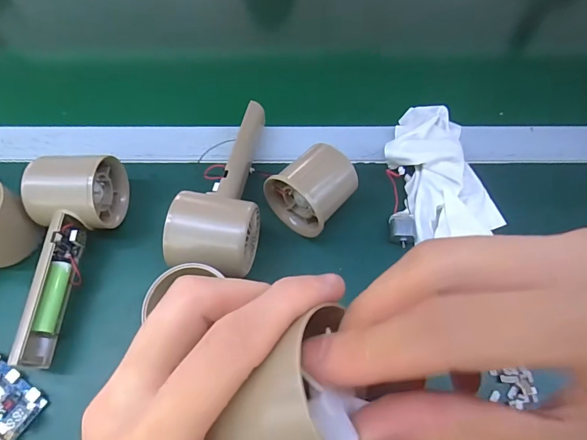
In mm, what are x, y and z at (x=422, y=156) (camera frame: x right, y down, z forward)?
(106, -52, 325)

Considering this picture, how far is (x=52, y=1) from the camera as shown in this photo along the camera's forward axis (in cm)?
118.2

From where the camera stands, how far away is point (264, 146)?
1.208 ft

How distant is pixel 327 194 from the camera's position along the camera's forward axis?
0.950ft

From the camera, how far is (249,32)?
1400 mm

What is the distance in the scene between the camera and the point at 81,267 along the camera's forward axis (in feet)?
1.02

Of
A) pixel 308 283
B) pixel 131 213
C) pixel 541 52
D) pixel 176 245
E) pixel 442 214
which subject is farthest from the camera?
pixel 541 52

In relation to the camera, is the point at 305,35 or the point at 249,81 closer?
the point at 249,81

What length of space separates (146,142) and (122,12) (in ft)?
3.78

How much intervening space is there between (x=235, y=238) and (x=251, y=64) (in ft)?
2.55

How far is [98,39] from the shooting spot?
1.30 metres

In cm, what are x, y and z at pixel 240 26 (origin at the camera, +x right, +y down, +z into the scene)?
(-18.8, -68.6, 139.4)

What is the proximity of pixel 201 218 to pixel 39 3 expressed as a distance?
130.7 centimetres

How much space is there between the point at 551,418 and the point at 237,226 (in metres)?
0.20

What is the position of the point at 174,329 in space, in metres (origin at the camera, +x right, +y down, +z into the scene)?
(-0.039, 0.035, 0.127)

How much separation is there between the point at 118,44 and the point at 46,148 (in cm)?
115.4

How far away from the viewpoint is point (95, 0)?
122.7 cm

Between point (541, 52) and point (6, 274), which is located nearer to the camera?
point (6, 274)

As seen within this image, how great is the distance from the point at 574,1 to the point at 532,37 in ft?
0.43

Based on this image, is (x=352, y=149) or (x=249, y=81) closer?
(x=352, y=149)

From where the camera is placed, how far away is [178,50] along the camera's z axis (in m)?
1.40

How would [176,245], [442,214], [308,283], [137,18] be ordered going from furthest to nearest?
[137,18]
[442,214]
[176,245]
[308,283]

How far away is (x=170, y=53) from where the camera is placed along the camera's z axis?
1394 millimetres
